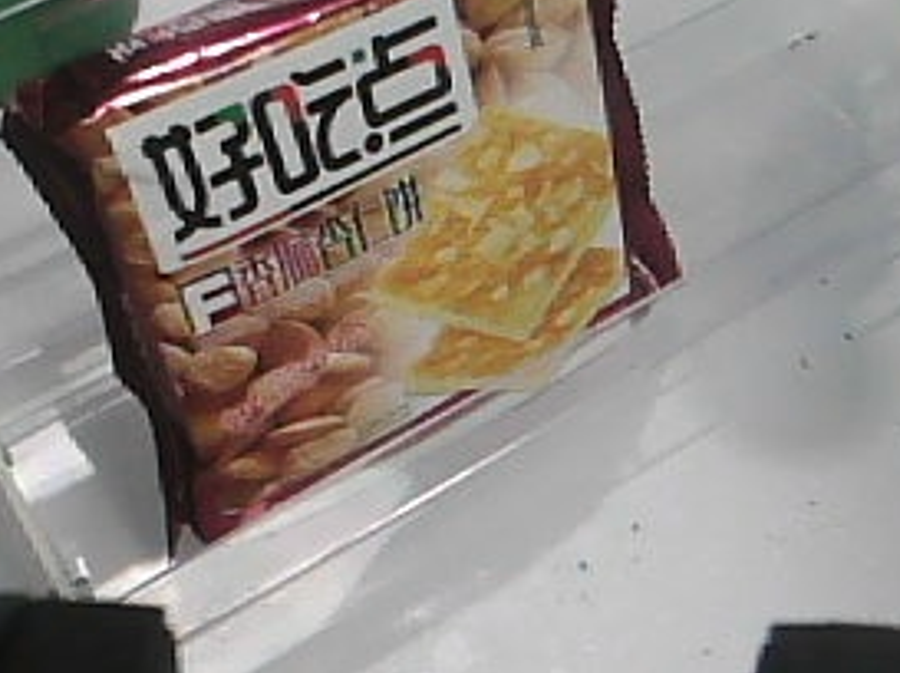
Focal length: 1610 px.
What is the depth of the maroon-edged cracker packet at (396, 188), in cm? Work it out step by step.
Real span: about 13.7 cm
Opposite edges: (104, 317), (629, 86)
Span in the image = sqrt((629 - 104)^2 + (317 - 86)^2) = 574 px
Distance = focal length * real span / span in the image = 1610 * 13.7 / 574 = 38.4 cm
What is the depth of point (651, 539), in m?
0.402
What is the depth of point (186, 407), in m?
0.354
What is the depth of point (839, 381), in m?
0.431
